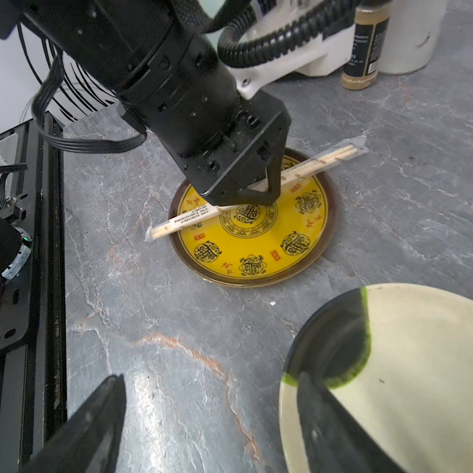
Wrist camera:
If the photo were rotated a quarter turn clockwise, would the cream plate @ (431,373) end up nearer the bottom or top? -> bottom
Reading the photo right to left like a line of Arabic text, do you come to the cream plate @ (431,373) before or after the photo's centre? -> before
